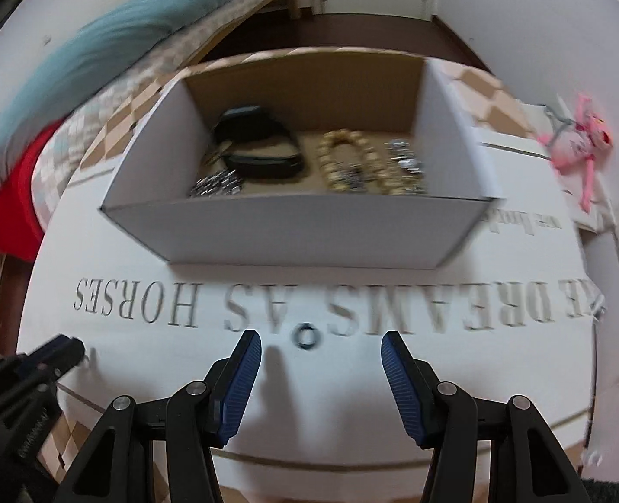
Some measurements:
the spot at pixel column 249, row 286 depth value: 15 centimetres
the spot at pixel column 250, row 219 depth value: 11 centimetres
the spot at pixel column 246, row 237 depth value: 12 centimetres
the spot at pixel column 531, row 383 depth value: 10 centimetres
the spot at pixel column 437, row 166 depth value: 14 centimetres
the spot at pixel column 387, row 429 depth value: 11 centimetres
